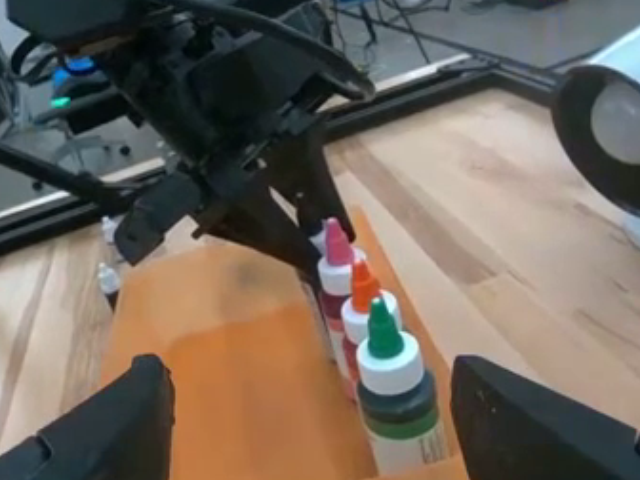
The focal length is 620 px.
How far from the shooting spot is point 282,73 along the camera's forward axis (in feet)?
1.036

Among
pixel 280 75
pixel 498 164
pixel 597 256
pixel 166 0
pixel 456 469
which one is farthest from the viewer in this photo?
pixel 498 164

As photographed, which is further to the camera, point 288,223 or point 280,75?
point 288,223

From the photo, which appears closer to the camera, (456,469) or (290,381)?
(456,469)

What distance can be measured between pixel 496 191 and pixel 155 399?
0.527m

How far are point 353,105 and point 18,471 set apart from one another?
0.795 m

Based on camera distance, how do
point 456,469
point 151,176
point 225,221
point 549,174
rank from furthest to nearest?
point 151,176 → point 549,174 → point 225,221 → point 456,469

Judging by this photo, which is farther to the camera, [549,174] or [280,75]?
[549,174]

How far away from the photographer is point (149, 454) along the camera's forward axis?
8.4 centimetres

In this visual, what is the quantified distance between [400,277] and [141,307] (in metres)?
0.201

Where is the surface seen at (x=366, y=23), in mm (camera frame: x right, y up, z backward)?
(317, 1540, -4566)

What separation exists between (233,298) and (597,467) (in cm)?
42.6

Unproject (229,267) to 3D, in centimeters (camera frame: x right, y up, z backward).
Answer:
(-7.0, -2.1, -46.8)

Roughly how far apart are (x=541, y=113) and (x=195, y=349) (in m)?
0.464

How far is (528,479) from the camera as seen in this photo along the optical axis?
8.3 centimetres

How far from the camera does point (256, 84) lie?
31.4 centimetres

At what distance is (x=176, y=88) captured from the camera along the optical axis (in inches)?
12.80

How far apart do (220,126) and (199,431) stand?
0.194 metres

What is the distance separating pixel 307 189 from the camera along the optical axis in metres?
0.374

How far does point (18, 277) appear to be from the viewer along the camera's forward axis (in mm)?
673

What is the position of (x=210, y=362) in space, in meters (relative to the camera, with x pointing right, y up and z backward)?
(-0.082, -0.091, -0.450)

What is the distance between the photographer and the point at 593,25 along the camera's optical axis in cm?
365.8

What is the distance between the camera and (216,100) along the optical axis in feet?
1.068
